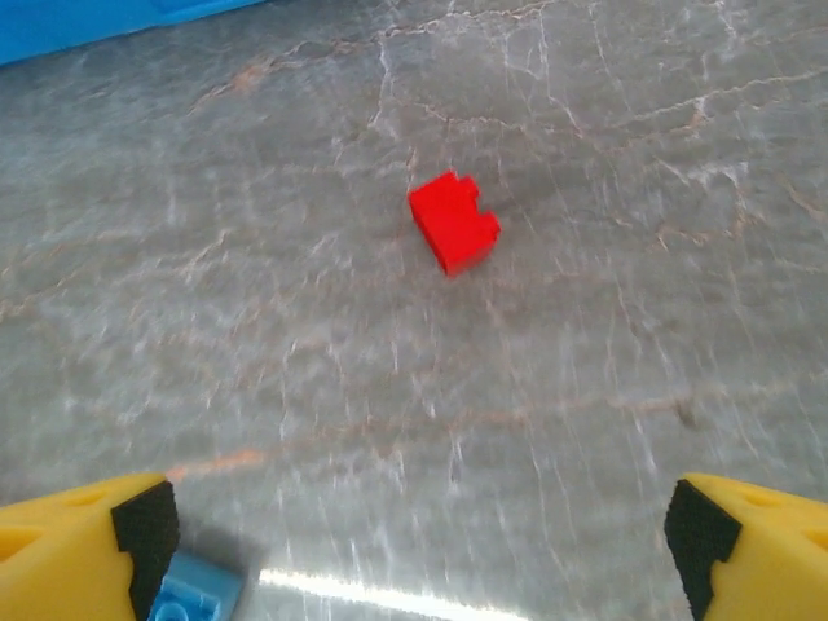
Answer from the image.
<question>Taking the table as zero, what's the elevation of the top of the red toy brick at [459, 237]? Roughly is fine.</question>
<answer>31 mm</answer>
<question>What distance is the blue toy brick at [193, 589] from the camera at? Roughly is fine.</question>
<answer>186 mm</answer>
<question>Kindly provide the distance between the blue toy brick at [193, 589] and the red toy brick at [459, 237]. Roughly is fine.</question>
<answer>163 mm</answer>
